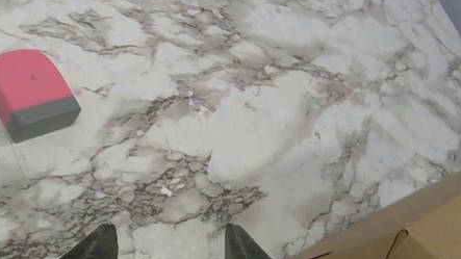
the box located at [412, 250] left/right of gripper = right
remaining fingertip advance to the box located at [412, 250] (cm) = 0.7
